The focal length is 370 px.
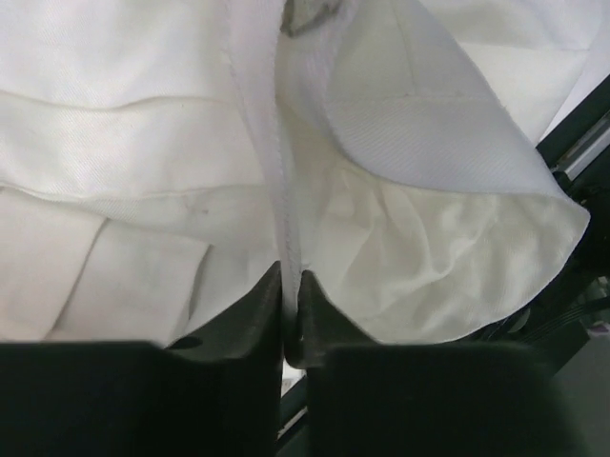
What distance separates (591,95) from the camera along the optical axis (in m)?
0.27

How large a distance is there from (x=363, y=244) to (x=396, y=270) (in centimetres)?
2.4

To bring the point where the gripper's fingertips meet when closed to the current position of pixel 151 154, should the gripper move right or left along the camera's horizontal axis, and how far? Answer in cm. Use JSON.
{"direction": "left", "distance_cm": 7.8}

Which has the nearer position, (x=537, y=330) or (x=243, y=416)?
(x=243, y=416)

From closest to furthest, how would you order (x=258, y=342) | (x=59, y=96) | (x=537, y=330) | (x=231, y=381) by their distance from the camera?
(x=231, y=381)
(x=258, y=342)
(x=59, y=96)
(x=537, y=330)

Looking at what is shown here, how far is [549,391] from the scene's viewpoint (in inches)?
1.24

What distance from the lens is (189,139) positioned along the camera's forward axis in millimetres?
205

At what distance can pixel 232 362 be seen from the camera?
0.06 m

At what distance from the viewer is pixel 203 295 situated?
22.0 cm

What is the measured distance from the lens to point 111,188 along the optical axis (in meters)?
0.20

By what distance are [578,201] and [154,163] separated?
28.9 centimetres

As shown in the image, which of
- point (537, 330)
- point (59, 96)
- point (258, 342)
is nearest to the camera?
point (258, 342)

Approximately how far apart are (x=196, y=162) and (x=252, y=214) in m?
0.04

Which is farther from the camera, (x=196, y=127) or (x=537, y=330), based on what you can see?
(x=537, y=330)

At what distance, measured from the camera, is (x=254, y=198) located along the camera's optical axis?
21.7cm

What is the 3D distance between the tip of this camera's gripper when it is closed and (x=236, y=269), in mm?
82

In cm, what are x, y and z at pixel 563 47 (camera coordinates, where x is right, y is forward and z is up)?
(16.9, 24.4, 12.3)

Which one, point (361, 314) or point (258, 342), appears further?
point (361, 314)

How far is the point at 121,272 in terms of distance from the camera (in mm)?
207

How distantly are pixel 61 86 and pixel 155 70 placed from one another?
4.7 cm

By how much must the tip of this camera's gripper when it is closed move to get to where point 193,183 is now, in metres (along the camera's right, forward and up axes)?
(-0.057, 0.058, 0.046)

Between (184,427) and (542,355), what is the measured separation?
319 mm

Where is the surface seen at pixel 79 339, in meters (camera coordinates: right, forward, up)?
(-0.127, 0.206, -0.059)

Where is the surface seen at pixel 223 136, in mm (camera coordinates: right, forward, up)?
(-47, 208, 54)

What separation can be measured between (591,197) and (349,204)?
0.19 meters

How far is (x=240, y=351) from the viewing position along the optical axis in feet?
0.24

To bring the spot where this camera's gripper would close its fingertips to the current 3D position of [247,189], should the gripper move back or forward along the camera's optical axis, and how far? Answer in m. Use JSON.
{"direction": "forward", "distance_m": 0.066}
